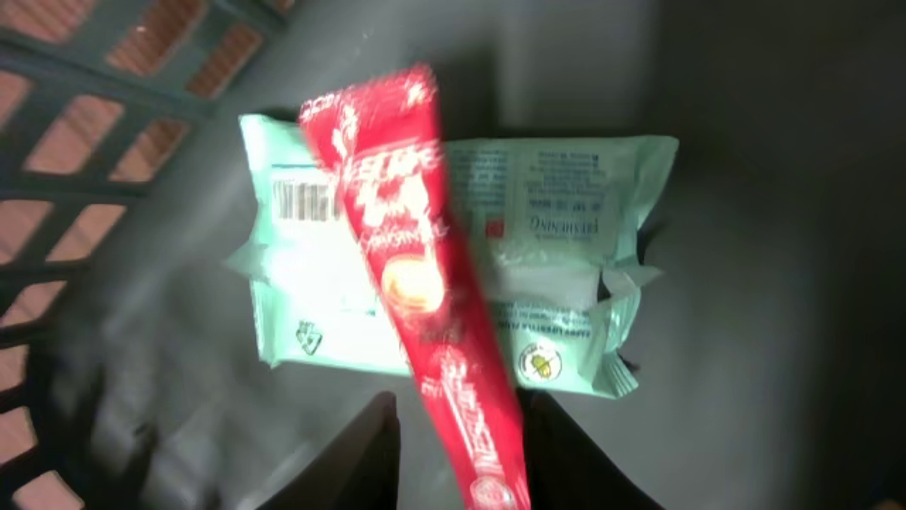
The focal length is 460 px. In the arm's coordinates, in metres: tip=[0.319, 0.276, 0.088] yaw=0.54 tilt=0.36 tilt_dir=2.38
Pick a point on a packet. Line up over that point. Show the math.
Packet: pixel (370, 125)
Where the gripper would land: (463, 372)
Error right in the picture: about -0.023 m
Error up in the picture: about 0.063 m
Picture right, in the arm's axes = (cos(yaw), sin(yaw)) = (cos(0.54), sin(0.54)) = (0.858, 0.514)
Picture up, in the arm's axes = (-sin(yaw), cos(yaw)) = (-0.514, 0.858)
Move = error right * picture right + error up * picture up = -0.023 * (0.858, 0.514) + 0.063 * (-0.514, 0.858) = (-0.052, 0.042) m
Goal = tip + move = (0.319, 0.276) + (-0.052, 0.042) = (0.267, 0.318) m
Length of the move = sqrt((-0.052)^2 + 0.042^2) = 0.067 m
Lined up to begin with (within 0.02 m)? 0.067 >= 0.02, so no
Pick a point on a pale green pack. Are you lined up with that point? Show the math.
Pale green pack: pixel (555, 197)
Where the gripper would land: (463, 372)
Error right in the picture: about 0.025 m
Error up in the picture: about 0.046 m
Picture right, in the arm's axes = (cos(yaw), sin(yaw)) = (cos(0.54), sin(0.54)) = (0.858, 0.514)
Picture up, in the arm's axes = (-sin(yaw), cos(yaw)) = (-0.514, 0.858)
Move = error right * picture right + error up * picture up = 0.025 * (0.858, 0.514) + 0.046 * (-0.514, 0.858) = (-0.002, 0.052) m
Goal = tip + move = (0.319, 0.276) + (-0.002, 0.052) = (0.317, 0.328) m
Length of the move = sqrt((-0.002)^2 + 0.052^2) = 0.052 m
Lined up (within 0.02 m)? 0.052 >= 0.02, so no
